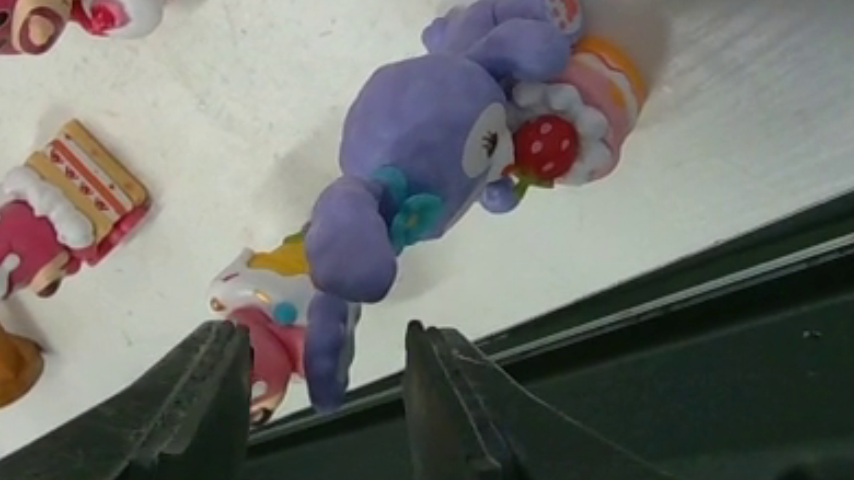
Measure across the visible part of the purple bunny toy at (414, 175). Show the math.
Real span ≈ 2.5 cm
Opposite edges: (344, 123), (464, 212)
Span in the image = √((464 − 344)² + (212 − 123)²) = 149 px
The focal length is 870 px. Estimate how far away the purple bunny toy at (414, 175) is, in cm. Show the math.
Distance = focal length × real span / span in the image = 870 × 2.5 / 149 = 14.6 cm
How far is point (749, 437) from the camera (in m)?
0.22
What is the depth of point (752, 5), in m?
0.15
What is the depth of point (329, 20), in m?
0.21
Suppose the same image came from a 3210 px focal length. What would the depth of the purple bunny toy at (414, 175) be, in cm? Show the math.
Distance = focal length × real span / span in the image = 3210 × 2.5 / 149 = 53.9 cm
